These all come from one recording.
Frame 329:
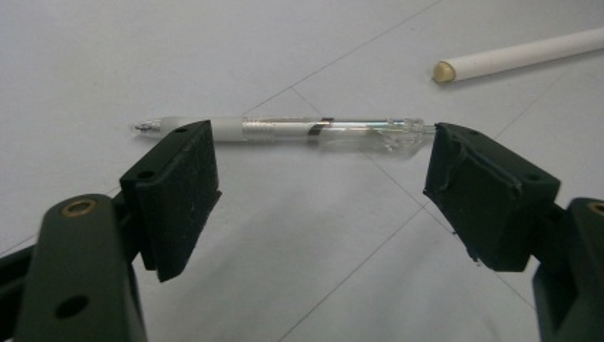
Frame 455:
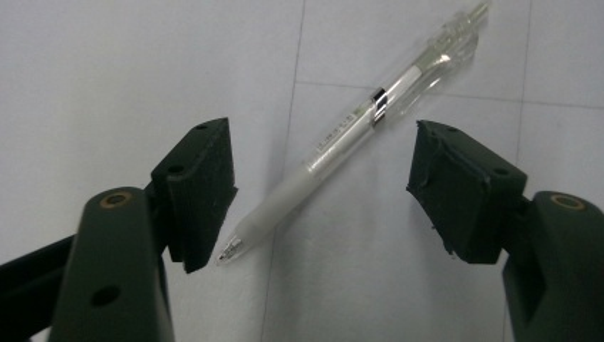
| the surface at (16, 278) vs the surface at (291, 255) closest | The surface at (16, 278). |
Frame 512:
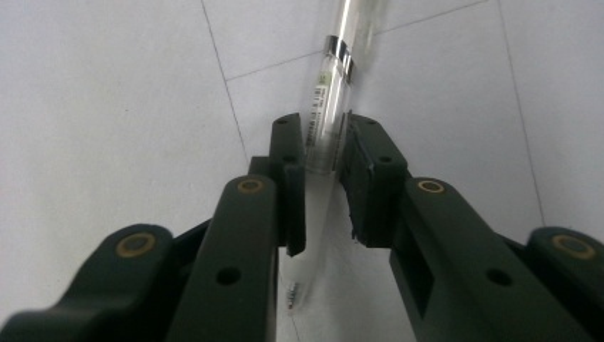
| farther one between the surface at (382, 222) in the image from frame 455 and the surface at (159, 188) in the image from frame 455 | The surface at (382, 222) in the image from frame 455. |
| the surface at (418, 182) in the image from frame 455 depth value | 4 inches. |
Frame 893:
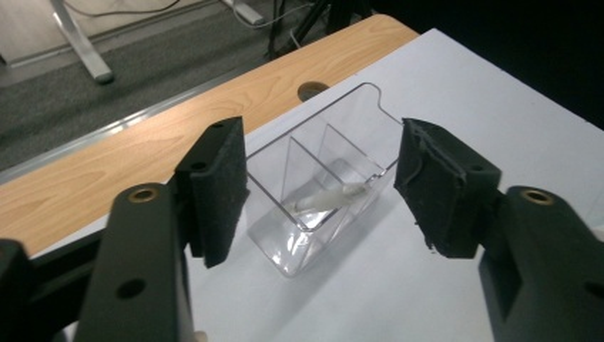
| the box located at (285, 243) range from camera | 8 inches. |
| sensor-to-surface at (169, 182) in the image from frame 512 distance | 5 inches. |
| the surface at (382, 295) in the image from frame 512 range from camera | 4 inches. |
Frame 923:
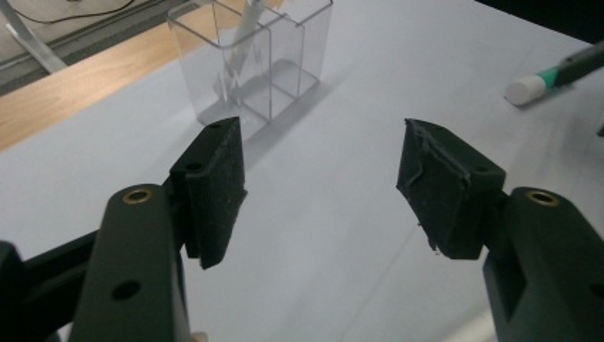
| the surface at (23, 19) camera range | 54 inches. |
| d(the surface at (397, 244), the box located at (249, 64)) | 7 inches. |
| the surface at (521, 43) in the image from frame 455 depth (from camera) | 5 inches. |
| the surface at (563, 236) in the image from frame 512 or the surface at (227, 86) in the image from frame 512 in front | The surface at (563, 236) in the image from frame 512. |
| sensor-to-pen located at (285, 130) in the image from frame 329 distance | 6 inches. |
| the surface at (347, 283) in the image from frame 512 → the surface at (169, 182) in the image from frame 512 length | 3 inches. |
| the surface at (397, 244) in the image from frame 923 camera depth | 9 inches. |
